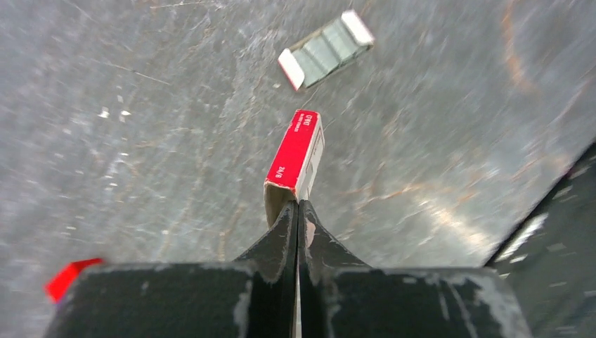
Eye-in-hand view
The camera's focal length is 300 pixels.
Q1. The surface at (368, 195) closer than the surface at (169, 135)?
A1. yes

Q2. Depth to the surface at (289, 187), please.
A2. Somewhere near 13.9 cm.

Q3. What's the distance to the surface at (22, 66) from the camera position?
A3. 33.8 cm.

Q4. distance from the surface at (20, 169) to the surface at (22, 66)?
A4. Best guess: 11.8 cm.

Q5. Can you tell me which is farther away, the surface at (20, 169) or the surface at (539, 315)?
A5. The surface at (20, 169) is the more distant one.

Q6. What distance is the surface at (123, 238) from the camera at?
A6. 28.5 cm from the camera.

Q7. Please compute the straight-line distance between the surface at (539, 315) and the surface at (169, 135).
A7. Around 33.6 cm.

